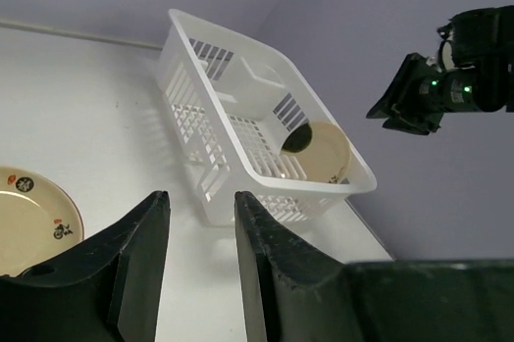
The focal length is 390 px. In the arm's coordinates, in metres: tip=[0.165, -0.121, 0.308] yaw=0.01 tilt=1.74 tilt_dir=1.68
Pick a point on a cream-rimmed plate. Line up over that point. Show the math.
Cream-rimmed plate: at (2, 219)
Going straight down, the gripper lands: below the image
Error right in the image ≈ -0.090 m
Error up in the image ≈ 0.160 m
Image right, in the arm's axes = (cos(yaw), sin(yaw)) = (cos(0.01), sin(0.01)) = (1.000, 0.010)
Image up, in the arm's axes = (-sin(yaw), cos(yaw)) = (-0.010, 1.000)
Move = error right × image right + error up × image up = -0.090 × (1.000, 0.010) + 0.160 × (-0.010, 1.000) = (-0.092, 0.159) m
Goal = tip + move = (0.165, -0.121) + (-0.092, 0.159) = (0.073, 0.038) m
Length of the move = √((-0.092)² + 0.159²) = 0.184 m
Lined up before moving (within 0.02 m)? 0.184 ≥ 0.02, so no
